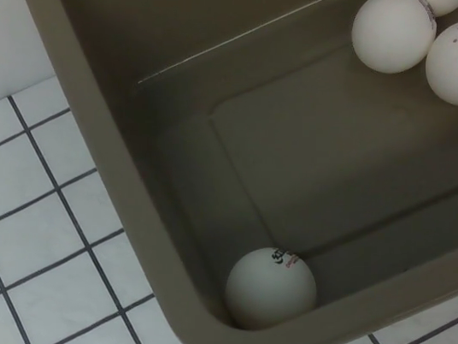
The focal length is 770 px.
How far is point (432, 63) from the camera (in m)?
0.377
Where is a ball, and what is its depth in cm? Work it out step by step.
Position in the image: (395, 26)
Opposite edges: (356, 14), (429, 46)
Apparent size = √((429 − 356)² + (46 − 14)²) = 80 px
Physical size ≈ 4.0 cm
Depth = focal length × physical size ÷ apparent size = 770 × 4.0 ÷ 80 = 38.5 cm
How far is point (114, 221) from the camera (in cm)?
39.4
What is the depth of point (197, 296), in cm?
27.9
